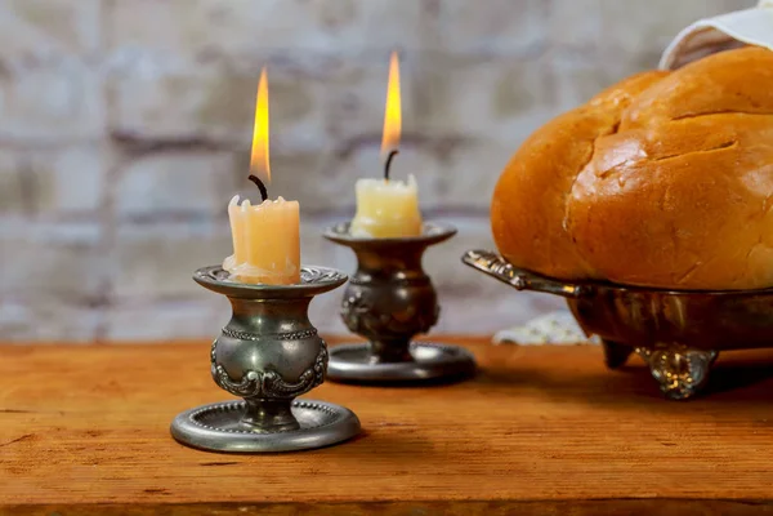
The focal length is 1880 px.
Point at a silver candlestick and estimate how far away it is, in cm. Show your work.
Location: (267, 370)
Opposite edges: (258, 450), (277, 285)
Apparent size = sqrt((277 - 258)^2 + (450 - 285)^2) = 166 px
Actual size: about 5.2 cm
Distance = focal length * actual size / apparent size = 1880 * 5.2 / 166 = 58.9 cm
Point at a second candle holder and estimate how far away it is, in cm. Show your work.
Location: (393, 312)
Opposite edges: (384, 239), (402, 382)
Apparent size = sqrt((402 - 384)^2 + (382 - 239)^2) = 144 px
Actual size: about 5.3 cm
Distance = focal length * actual size / apparent size = 1880 * 5.3 / 144 = 69.2 cm
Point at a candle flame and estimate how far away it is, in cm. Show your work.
Location: (260, 132)
Opposite edges: (259, 176), (263, 67)
Apparent size = sqrt((263 - 259)^2 + (176 - 67)^2) = 109 px
Actual size: about 3.5 cm
Distance = focal length * actual size / apparent size = 1880 * 3.5 / 109 = 60.4 cm
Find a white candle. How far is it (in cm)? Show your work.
Location: (264, 221)
Opposite edges: (264, 69), (264, 283)
Apparent size = 283 - 69 = 214 px
Actual size: about 6.6 cm
Distance = focal length * actual size / apparent size = 1880 * 6.6 / 214 = 58.0 cm
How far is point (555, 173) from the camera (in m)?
0.651
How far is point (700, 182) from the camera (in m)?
0.615
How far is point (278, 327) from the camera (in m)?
0.584
